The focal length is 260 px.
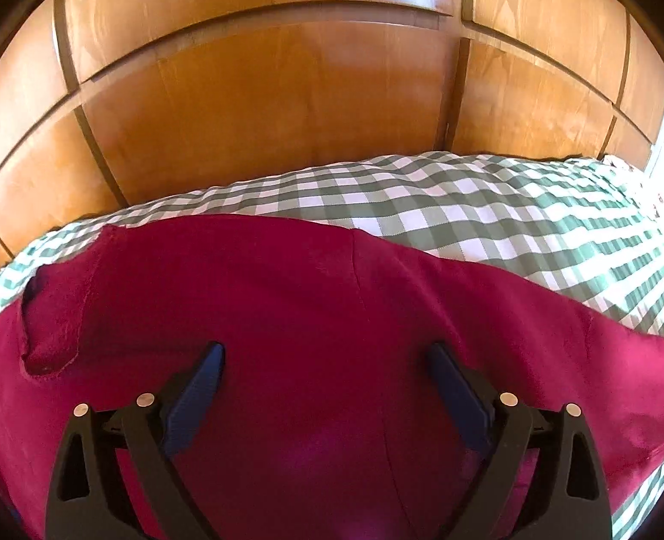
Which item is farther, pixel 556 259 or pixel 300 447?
pixel 556 259

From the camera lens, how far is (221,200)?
225 millimetres

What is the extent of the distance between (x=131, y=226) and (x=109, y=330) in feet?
0.492

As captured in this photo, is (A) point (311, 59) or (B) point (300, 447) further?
(A) point (311, 59)

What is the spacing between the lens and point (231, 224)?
15.7 centimetres

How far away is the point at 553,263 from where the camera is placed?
0.528 feet

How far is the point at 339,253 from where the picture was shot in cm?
14.3

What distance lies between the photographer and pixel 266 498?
75mm

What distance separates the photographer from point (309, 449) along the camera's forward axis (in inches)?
3.45

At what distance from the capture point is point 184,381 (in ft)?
0.251

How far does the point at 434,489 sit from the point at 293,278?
0.121 meters

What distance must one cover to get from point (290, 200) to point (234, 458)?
7.22 inches

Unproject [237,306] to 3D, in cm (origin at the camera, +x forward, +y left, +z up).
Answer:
(12.8, 4.7, -1.8)

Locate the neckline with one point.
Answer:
[50,318]

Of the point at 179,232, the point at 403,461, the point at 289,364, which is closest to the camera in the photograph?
the point at 403,461

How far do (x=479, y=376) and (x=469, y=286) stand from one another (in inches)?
2.39

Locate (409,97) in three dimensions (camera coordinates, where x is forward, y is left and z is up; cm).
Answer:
(21.5, -7.7, 16.9)

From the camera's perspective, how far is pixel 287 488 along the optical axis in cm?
7.8
